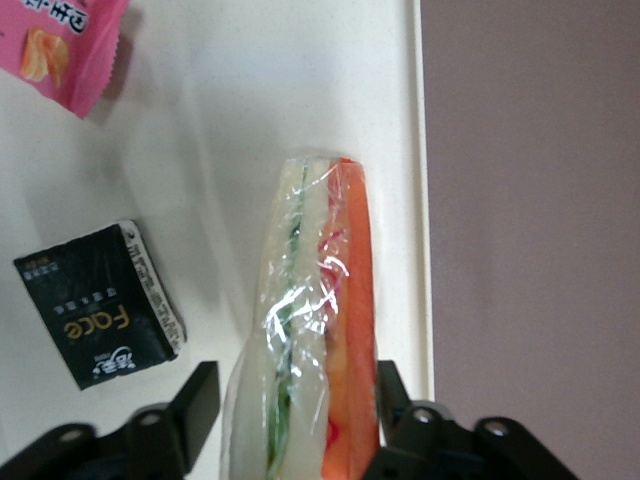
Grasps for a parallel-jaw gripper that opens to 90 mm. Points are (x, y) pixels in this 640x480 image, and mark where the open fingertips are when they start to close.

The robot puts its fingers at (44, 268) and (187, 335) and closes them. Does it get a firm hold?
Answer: No

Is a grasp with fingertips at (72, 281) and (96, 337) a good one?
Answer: No

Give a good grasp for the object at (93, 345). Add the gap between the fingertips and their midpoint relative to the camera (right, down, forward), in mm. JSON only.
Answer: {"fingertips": [[43, 334], [190, 263]], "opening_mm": 89, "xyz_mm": [-110, 31, 202]}

